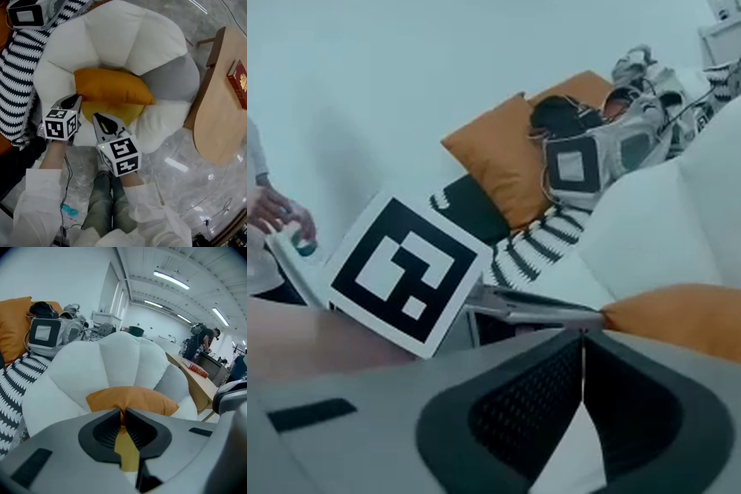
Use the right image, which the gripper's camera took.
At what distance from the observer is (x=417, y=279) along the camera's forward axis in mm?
131

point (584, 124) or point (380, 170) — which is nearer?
point (584, 124)

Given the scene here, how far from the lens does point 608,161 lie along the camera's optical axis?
525 millimetres

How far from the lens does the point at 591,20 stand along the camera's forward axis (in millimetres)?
920

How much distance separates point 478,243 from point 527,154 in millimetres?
810

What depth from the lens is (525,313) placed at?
0.533 feet

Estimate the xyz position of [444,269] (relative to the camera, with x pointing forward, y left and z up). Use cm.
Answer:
(13.4, 2.4, -1.1)

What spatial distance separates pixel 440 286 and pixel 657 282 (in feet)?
1.17

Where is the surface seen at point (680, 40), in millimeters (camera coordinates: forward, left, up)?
(921, -986, 1195)

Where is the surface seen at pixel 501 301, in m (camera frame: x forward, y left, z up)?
(0.184, -0.004, -0.038)

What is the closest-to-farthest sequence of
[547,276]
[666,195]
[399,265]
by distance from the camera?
1. [399,265]
2. [666,195]
3. [547,276]

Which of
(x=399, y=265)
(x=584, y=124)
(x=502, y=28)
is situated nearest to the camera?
(x=399, y=265)

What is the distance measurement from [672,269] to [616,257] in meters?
0.09

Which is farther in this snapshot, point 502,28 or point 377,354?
point 502,28

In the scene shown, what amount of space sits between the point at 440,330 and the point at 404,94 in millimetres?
1191

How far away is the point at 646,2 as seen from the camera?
866mm

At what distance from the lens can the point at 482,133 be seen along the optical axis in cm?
95.0

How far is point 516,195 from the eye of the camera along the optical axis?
0.90 metres

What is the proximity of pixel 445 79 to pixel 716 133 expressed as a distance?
1089mm

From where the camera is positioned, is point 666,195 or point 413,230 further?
point 666,195

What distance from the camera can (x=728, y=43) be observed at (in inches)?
30.35

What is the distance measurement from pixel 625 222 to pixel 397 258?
37.6cm

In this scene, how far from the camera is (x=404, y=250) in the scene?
0.13 metres
